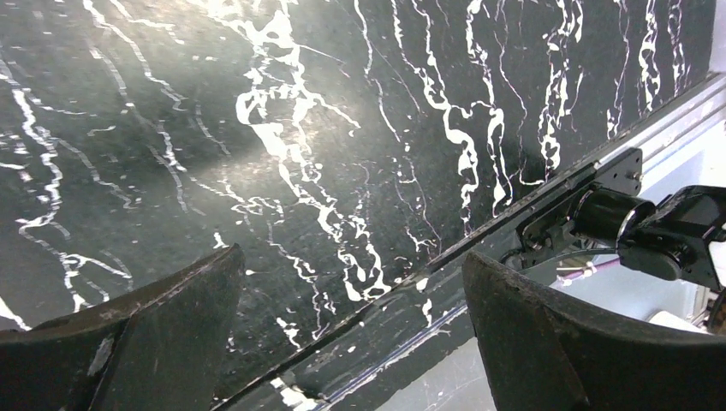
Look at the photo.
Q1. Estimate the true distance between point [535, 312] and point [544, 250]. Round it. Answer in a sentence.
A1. They're about 0.38 meters apart.

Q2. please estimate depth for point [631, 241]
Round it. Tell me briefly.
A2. Roughly 0.38 meters from the viewpoint.

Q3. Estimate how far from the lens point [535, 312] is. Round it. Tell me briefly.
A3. Approximately 0.09 meters.

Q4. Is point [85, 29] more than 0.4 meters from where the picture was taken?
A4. no

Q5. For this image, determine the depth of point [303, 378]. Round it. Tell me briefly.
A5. 0.35 meters.

